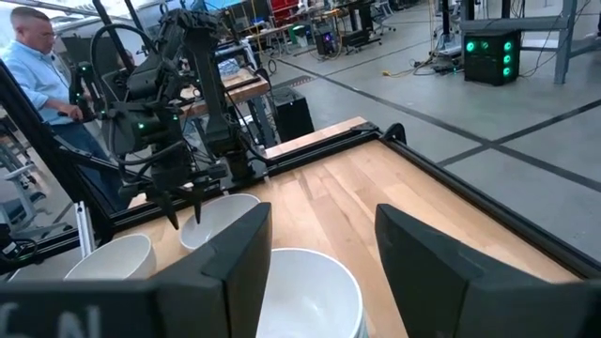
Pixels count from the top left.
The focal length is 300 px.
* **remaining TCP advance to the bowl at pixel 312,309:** 186 millimeters
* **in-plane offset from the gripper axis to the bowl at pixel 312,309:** right by 4 millimeters; down by 235 millimeters
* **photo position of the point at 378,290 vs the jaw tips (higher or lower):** lower
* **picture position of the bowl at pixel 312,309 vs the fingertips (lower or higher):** lower
